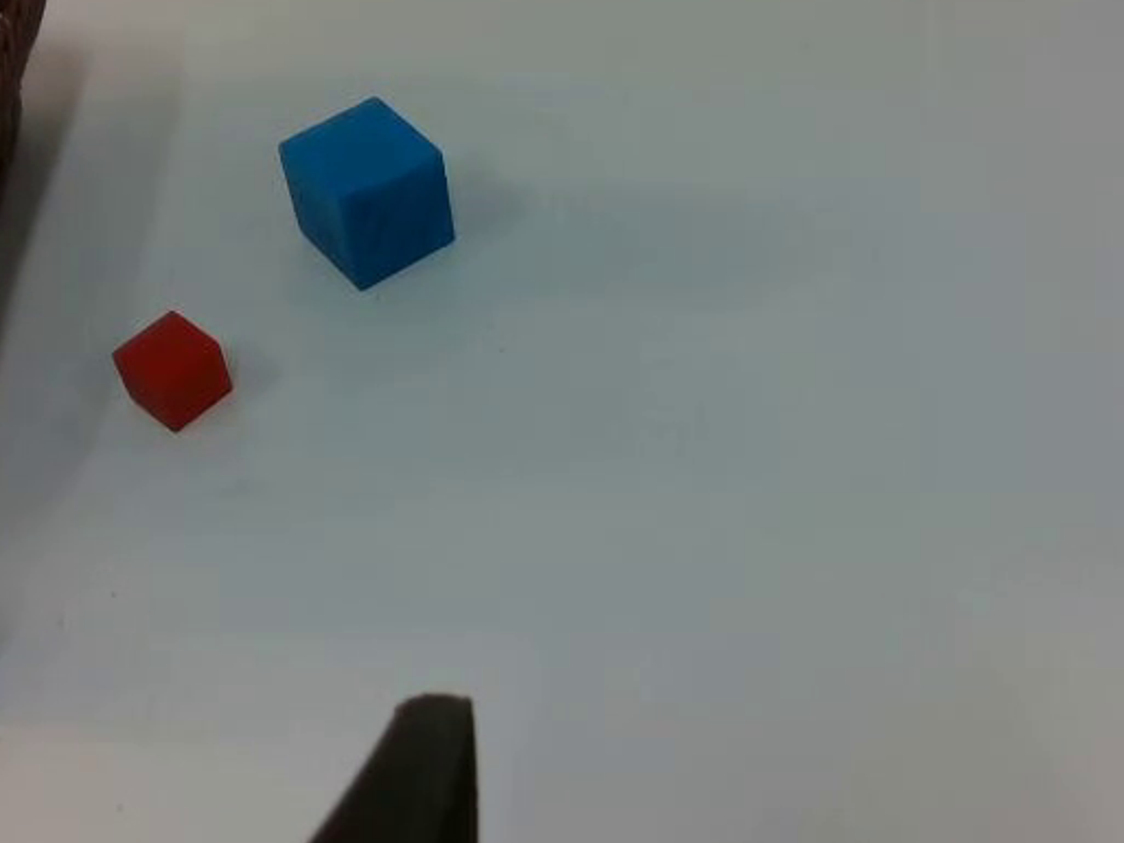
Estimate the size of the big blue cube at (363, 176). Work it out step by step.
Physical size ≈ 6.7 cm
Opposite edges: (334, 117), (408, 266)
Size in pixels = √((408 - 334)² + (266 - 117)²) = 166 px
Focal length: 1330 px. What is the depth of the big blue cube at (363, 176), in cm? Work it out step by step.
Depth = focal length · physical size / size in pixels = 1330 · 6.7 / 166 = 53.7 cm
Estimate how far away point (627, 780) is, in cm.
41.1
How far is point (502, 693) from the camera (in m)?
0.432
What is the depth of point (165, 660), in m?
0.448
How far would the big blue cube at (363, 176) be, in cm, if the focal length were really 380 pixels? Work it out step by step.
Depth = focal length · physical size / size in pixels = 380 · 6.7 / 166 = 15.3 cm
